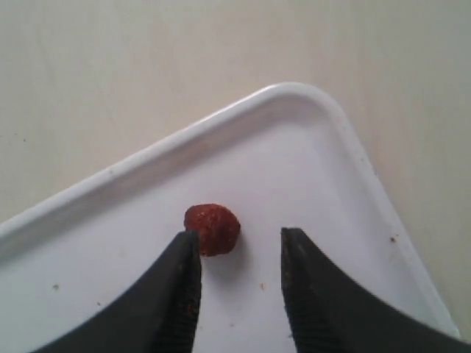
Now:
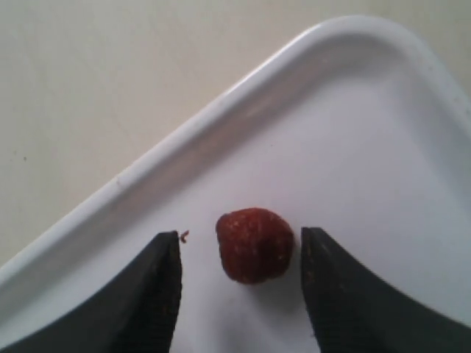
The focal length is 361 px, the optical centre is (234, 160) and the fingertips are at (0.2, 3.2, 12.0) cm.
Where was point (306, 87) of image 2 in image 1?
[261, 125]
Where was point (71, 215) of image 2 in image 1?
[68, 191]
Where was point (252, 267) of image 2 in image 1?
[210, 245]
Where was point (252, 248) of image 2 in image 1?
[213, 231]
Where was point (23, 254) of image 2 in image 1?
[23, 216]
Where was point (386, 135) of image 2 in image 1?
[310, 166]
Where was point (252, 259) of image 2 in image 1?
[212, 240]
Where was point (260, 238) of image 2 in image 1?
[219, 225]
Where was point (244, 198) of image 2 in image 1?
[207, 195]
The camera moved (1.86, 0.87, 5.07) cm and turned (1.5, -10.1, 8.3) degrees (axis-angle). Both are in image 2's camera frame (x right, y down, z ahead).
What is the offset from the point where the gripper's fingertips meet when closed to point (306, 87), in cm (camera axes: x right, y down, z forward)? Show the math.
Same point in image 1: (261, 125)
Lens distortion: small
With the camera's turn undone = (261, 125) rotated by (-1.5, 10.1, -8.3) degrees = (321, 125)
Parallax in y = 125 - 87 = 38 px
Pixels from centre = 125 - 160 = -35 px
Depth = (focal length · move down - pixels from centre · move ahead) / parallax = (361 · 0.87 - (-35) · 5.07) / 38 = (314.07 - (-177.45)) / 38 = 491.52 / 38 = 12.9 cm
Right of the camera = (x - centre x) · depth / focal length = (306 - 234) · 12.9 / 361 = 2.6 cm
Down from the camera = (y - centre y) · depth / focal length = (87 - 160) · 12.9 / 361 = -2.6 cm
Offset = (right, down, depth) - fingertips = (2.6, -2.6, 12.9) - (0.2, 3.2, 12.0) = (2.4, -5.8, 0.9) cm
If I closed now, would that point be between the fingertips? no
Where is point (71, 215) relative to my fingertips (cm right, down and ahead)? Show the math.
Same point in image 1: (68, 191)
Lens distortion: small
With the camera's turn undone = (68, 191) rotated by (-1.5, 10.1, -8.3) degrees = (146, 216)
Parallax in x = 146 - 71 = 75 px
Pixels from centre = 146 - 234 = -88 px
Depth = (focal length · move right - pixels from centre · move ahead) / parallax = (361 · 1.86 - (-88) · 5.07) / 75 = (671.46 - (-446.16)) / 75 = 1117.62 / 75 = 14.9 cm
Right of the camera = (x - centre x) · depth / focal length = (71 - 234) · 14.9 / 361 = -6.7 cm
Down from the camera = (y - centre y) · depth / focal length = (215 - 160) · 14.9 / 361 = 2.3 cm
Offset = (right, down, depth) - fingertips = (-6.7, 2.3, 14.9) - (0.2, 3.2, 12.0) = (-6.9, -0.9, 2.9) cm
If I closed now, would that point be between the fingertips? no
